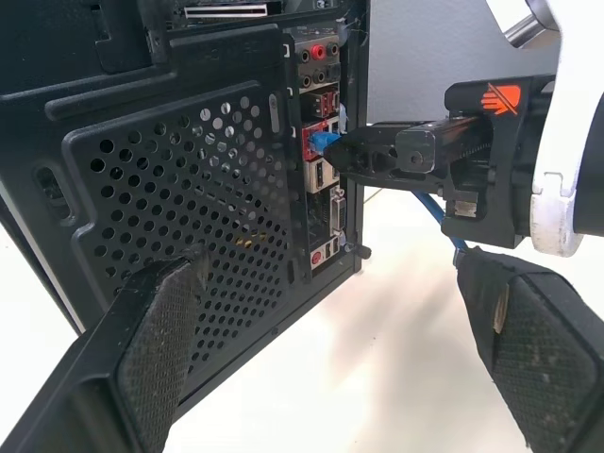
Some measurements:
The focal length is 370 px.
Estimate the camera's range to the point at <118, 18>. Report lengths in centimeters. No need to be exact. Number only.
12

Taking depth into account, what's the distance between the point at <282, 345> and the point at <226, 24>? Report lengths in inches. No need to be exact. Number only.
8

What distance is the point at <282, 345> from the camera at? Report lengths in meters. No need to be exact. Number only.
0.25

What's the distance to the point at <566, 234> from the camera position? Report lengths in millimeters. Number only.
114

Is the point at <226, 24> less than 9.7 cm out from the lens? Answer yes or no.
No

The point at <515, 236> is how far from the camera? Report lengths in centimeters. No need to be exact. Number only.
13

